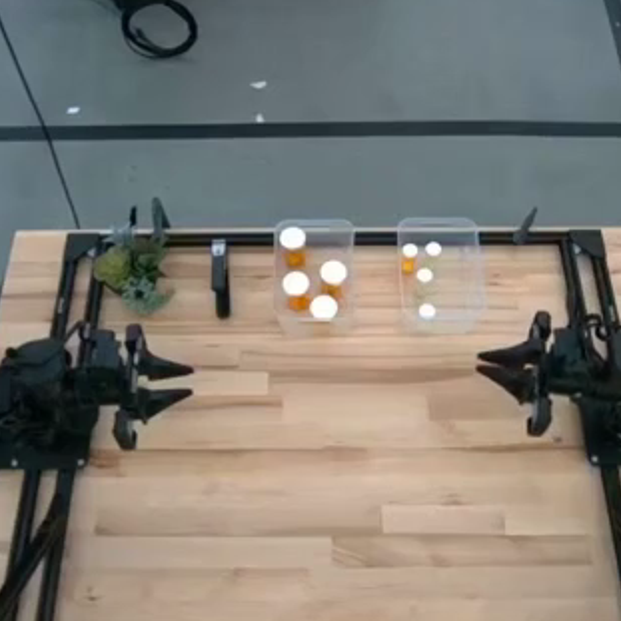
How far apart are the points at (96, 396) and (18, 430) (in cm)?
13.9
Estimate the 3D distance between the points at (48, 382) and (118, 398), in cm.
9.7
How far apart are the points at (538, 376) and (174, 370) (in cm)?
51.3
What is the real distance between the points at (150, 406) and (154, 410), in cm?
0.8
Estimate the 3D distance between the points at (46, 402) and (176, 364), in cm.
17.9
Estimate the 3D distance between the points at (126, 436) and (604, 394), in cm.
63.8
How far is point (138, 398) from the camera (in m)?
0.848
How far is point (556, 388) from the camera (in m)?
0.872
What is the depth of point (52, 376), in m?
0.806
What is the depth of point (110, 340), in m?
0.842
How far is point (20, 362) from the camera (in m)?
0.797
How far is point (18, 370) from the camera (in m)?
0.792
